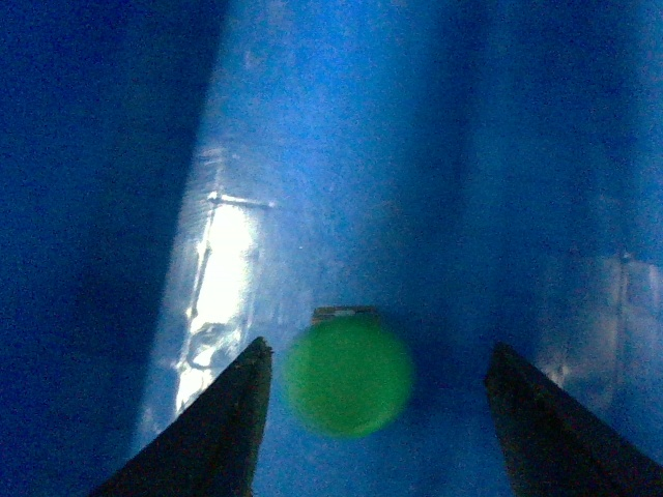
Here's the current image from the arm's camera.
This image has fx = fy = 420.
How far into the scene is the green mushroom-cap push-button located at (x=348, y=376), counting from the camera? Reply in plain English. 0.113 metres, roughly.
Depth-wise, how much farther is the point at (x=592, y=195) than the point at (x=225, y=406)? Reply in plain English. 0.145 metres, approximately.
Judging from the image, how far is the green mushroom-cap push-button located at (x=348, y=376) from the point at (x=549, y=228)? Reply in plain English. 0.158 metres or so.
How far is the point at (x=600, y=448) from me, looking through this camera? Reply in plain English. Somewhere near 0.067 metres.
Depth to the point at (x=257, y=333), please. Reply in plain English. I'd estimate 0.207 metres.
